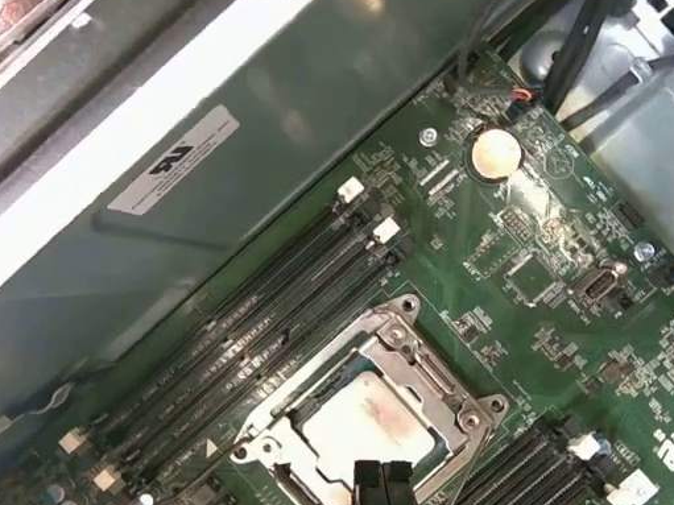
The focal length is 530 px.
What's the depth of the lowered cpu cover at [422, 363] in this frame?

roughly 20.8 centimetres

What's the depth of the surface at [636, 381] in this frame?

roughly 21.1 centimetres

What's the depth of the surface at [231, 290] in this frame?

roughly 21.8 centimetres

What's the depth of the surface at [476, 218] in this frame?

roughly 21.5 centimetres

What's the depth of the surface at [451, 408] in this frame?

roughly 20.9 centimetres

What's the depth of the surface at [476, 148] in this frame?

roughly 21.1 centimetres

